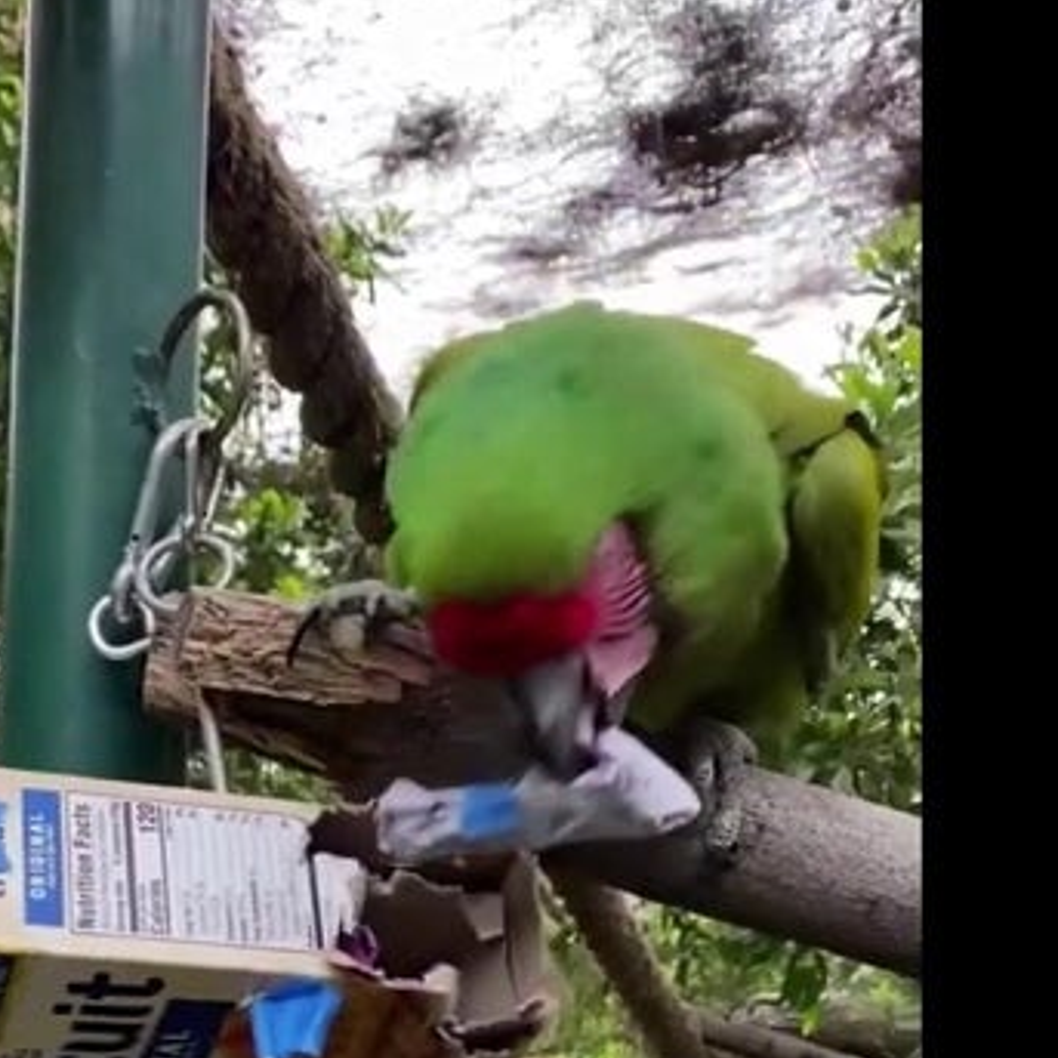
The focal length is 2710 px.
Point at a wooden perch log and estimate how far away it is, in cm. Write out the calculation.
Position in the image: (476, 738)
Edges: (161, 640), (914, 911)
Size in pixels = sqrt((914 - 161)**2 + (911 - 640)**2) = 800 px
Physical size ~ 25.1 cm
Depth = focal length * physical size / size in pixels = 2710 * 25.1 / 800 = 85.0 cm
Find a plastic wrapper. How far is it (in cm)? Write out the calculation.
Position in the image: (538, 806)
Edges: (377, 828), (692, 788)
Size in pixels = sqrt((692 - 377)**2 + (828 - 788)**2) = 318 px
Physical size ~ 9.1 cm
Depth = focal length * physical size / size in pixels = 2710 * 9.1 / 318 = 77.6 cm
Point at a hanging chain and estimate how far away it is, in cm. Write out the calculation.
Position in the image: (195, 504)
Edges: (128, 658), (239, 303)
Size in pixels = sqrt((239 - 128)**2 + (658 - 303)**2) = 372 px
Physical size ~ 11.4 cm
Depth = focal length * physical size / size in pixels = 2710 * 11.4 / 372 = 83.0 cm
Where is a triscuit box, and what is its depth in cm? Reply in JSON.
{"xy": [158, 979], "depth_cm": 70.1}
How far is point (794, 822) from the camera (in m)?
0.931
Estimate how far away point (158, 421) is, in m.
0.851
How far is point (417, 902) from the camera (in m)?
0.755
